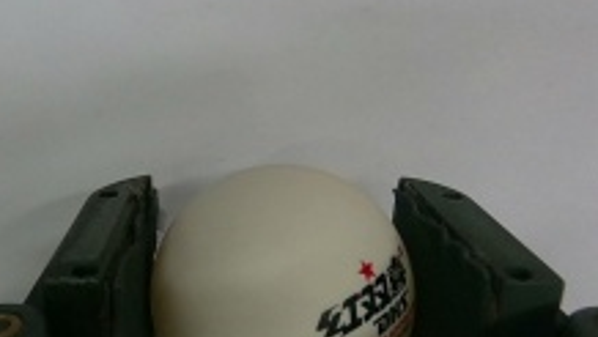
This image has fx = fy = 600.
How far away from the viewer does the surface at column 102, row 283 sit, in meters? around 0.067 m
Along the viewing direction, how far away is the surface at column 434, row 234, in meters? around 0.086 m
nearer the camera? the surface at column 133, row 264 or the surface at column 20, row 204 the surface at column 133, row 264
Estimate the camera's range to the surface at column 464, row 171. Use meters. around 0.128 m
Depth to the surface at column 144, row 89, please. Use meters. around 0.122 m
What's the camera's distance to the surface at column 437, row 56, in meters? around 0.137 m
